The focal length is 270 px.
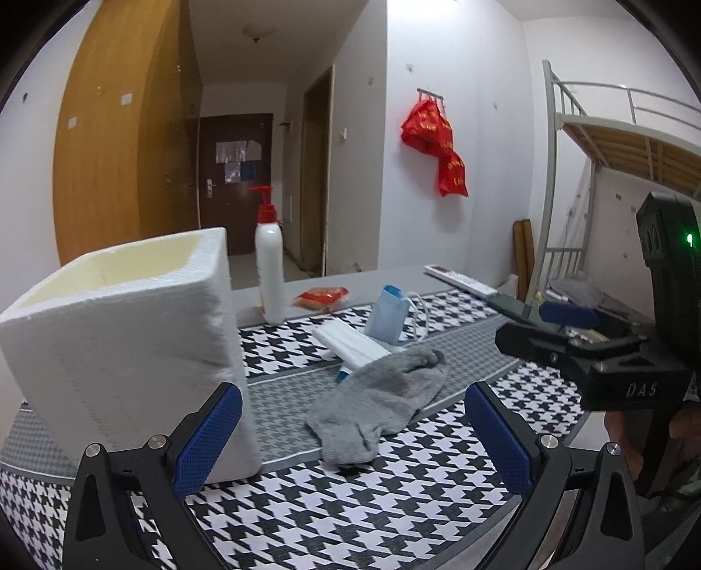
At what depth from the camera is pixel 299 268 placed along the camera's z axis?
3038mm

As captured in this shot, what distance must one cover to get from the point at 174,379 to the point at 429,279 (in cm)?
55.8

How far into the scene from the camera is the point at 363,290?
1.727 ft

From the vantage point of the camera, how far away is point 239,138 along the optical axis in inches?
115.40

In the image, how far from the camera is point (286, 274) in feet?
9.37

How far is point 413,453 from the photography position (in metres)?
0.20

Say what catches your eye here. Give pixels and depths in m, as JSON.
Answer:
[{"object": "white pump bottle", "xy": [270, 267], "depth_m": 0.352}, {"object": "folded blue mask", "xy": [388, 317], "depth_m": 0.310}, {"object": "grey sock", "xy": [377, 406], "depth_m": 0.245}, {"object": "white foam box", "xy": [127, 342], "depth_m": 0.096}]

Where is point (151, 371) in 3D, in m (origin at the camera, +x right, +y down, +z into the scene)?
(-0.102, 0.033, 0.106)

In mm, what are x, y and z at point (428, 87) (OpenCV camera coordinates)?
(450, -1292, 1165)

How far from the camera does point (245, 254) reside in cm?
360.9

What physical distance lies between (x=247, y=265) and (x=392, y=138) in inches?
96.71

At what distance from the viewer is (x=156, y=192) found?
1.22 m

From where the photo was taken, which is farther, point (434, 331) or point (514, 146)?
point (514, 146)

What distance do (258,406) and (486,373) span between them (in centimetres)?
26.5

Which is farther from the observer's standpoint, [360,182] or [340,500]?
[360,182]

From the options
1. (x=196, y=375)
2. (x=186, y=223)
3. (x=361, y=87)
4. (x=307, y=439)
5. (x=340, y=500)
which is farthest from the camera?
(x=186, y=223)

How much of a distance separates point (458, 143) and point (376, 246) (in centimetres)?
89.5

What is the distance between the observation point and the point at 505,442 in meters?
0.07
